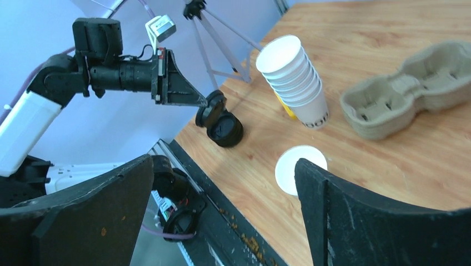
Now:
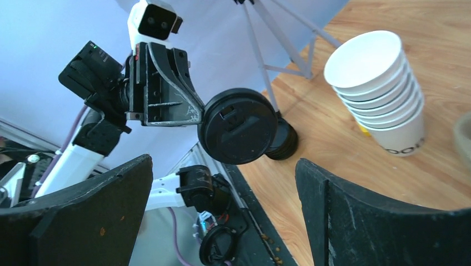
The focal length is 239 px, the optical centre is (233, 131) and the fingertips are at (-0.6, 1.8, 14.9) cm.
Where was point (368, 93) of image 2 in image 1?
[284, 76]
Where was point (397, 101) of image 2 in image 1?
[304, 81]
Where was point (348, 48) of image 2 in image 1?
[270, 48]
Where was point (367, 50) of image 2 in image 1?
[282, 47]
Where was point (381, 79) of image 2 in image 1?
[292, 64]
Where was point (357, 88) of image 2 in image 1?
[277, 72]
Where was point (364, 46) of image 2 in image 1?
[280, 46]
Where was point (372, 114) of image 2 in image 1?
[290, 93]
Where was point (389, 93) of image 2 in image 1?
[298, 76]
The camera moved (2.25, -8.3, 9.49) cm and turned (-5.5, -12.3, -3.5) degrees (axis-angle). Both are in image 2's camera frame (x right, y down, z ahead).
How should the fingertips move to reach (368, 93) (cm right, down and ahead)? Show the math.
Same point in image 1: (284, 76)
Lens distortion: small
Without the rotation = (284, 76) rotated by (5.5, 12.3, 3.5) degrees = (348, 51)
Parallax in y = 51 - 93 = -42 px
Pixels from centre = 51 - 131 = -80 px
Depth = (focal length × move down - pixels from centre × move ahead) / parallax = (239 × (-8.3) - (-80) × 9.49) / (-42) = (-1983.7 - (-759.2)) / (-42) = -1224.5 / (-42) = 29.2 cm
Right of the camera ≈ 16.7 cm
Down from the camera ≈ -4.7 cm
From the fingertips = (right, down, depth) - fingertips = (16.7, -4.7, 29.2) - (-0.6, 1.8, 14.9) = (17.3, -6.5, 14.3) cm
If I closed now, would that point be between the fingertips? no
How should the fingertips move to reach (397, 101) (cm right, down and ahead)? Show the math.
Same point in image 1: (304, 81)
Lens distortion: small
Without the rotation = (304, 81) rotated by (5.5, 12.3, 3.5) degrees = (372, 57)
Parallax in y = 57 - 101 = -44 px
Pixels from centre = 57 - 131 = -74 px
Depth = (focal length × move down - pixels from centre × move ahead) / parallax = (239 × (-8.3) - (-74) × 9.49) / (-44) = (-1983.7 - (-702.26)) / (-44) = -1281.44 / (-44) = 29.1 cm
Right of the camera ≈ 20.2 cm
Down from the camera ≈ -3.8 cm
From the fingertips = (right, down, depth) - fingertips = (20.2, -3.8, 29.1) - (-0.6, 1.8, 14.9) = (20.8, -5.6, 14.2) cm
If I closed now, would that point be between the fingertips? no
